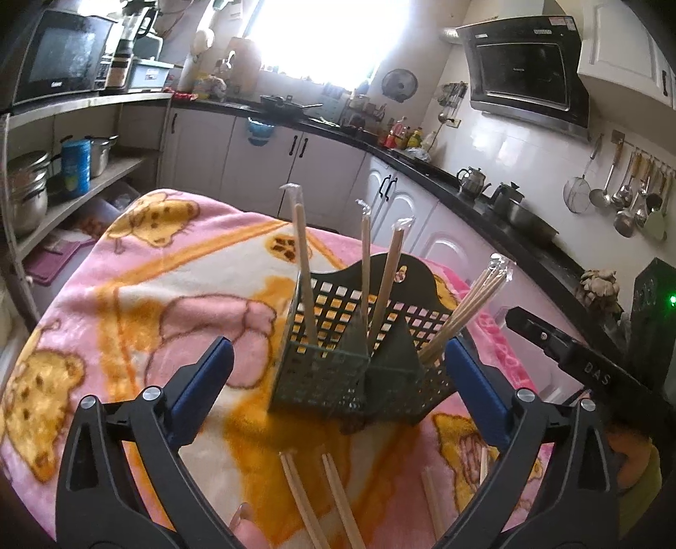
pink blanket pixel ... 140,295
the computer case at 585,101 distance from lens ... computer case not visible
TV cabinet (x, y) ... TV cabinet not visible
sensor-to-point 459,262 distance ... 73 cm
